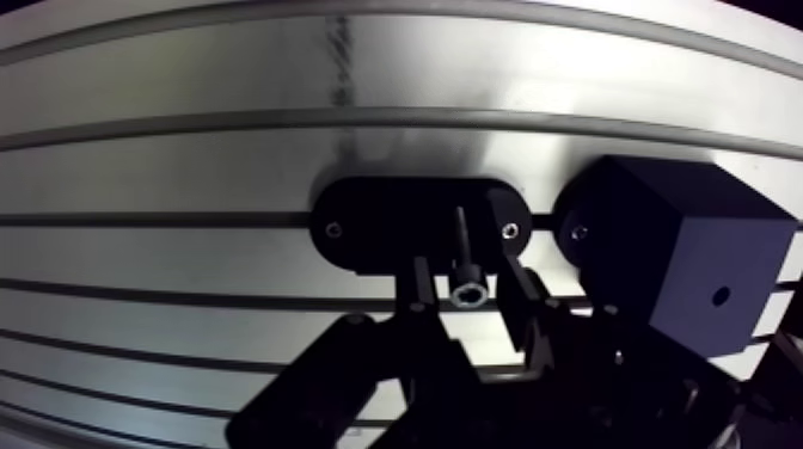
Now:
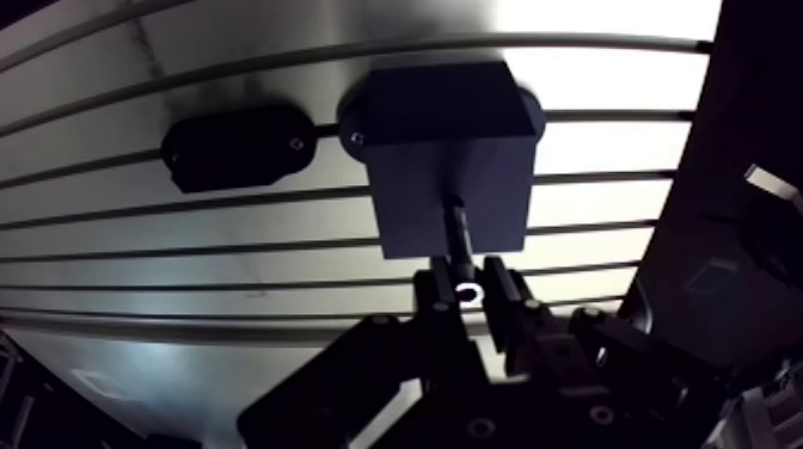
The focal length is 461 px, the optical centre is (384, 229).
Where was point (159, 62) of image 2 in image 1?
[352, 85]
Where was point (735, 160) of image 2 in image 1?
hidden
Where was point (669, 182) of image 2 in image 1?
[790, 295]
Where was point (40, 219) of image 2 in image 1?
[57, 280]
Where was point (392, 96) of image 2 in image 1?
[651, 178]
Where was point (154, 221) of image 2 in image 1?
[242, 316]
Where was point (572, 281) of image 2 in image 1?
hidden
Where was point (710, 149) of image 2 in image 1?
hidden
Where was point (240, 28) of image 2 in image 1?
[481, 68]
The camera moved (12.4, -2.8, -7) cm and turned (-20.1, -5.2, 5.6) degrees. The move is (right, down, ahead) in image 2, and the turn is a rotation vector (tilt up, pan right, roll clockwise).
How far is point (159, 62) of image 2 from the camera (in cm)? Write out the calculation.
In image 1: (352, 85)
Lens distortion: too large to triangulate
Estimated depth: about 23.1 cm
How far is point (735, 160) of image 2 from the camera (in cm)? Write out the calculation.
In image 1: hidden, so can't triangulate
Estimated depth: about 137.9 cm
